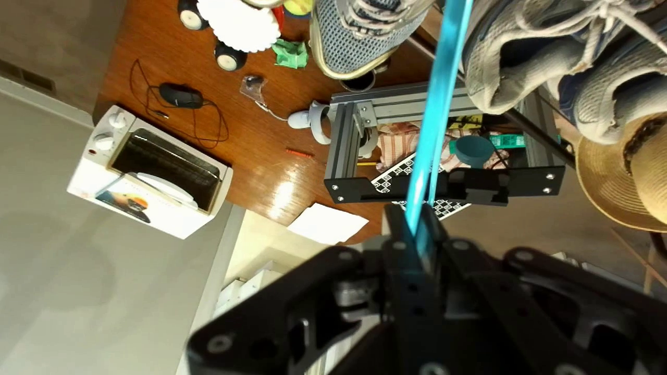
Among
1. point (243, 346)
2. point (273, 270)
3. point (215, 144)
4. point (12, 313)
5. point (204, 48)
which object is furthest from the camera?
point (273, 270)

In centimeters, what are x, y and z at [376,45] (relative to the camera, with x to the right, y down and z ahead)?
(3.7, -13.4, 35.6)

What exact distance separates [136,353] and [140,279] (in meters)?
0.374

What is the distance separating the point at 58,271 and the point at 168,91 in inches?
59.95

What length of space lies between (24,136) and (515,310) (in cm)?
267.7

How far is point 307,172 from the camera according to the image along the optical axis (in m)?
1.181

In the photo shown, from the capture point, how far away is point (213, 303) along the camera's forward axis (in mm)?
2237

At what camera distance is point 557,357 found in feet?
0.237

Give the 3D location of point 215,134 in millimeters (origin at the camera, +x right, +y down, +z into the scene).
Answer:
(-344, -156, 1088)

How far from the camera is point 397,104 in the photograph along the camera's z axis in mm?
854

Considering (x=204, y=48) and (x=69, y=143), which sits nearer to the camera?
(x=204, y=48)

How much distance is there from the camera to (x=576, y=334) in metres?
0.103

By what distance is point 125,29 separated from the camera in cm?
82.9

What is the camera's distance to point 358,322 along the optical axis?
0.405ft

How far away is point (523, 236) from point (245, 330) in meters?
2.966

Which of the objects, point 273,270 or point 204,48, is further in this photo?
point 273,270

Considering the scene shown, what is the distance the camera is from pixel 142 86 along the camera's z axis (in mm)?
965
